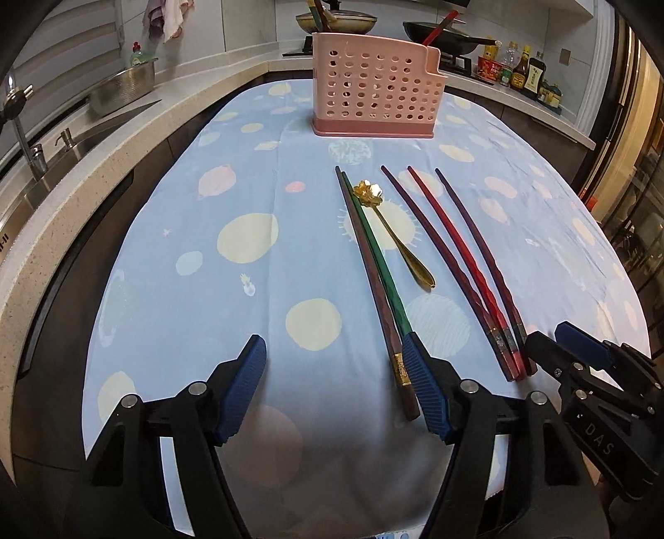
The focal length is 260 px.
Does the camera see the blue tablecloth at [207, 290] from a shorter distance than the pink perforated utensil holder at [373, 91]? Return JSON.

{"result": true}

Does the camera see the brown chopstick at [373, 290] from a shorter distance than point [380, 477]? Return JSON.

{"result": false}

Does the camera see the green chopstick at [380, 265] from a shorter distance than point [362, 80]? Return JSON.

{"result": true}

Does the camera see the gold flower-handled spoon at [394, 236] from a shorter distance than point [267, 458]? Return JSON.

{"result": false}

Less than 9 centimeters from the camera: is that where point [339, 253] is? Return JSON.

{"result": false}

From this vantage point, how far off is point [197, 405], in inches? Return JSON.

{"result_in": 2.6}

